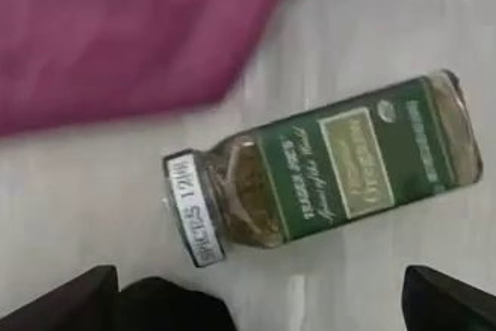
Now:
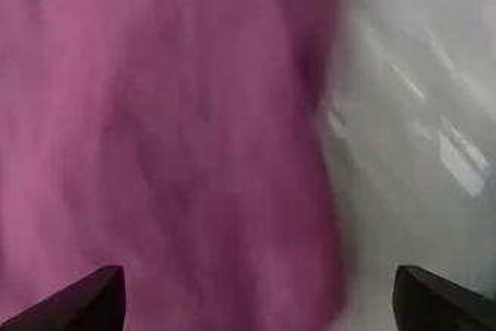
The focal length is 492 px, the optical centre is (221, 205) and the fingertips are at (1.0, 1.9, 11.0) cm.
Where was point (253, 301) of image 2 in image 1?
[178, 49]
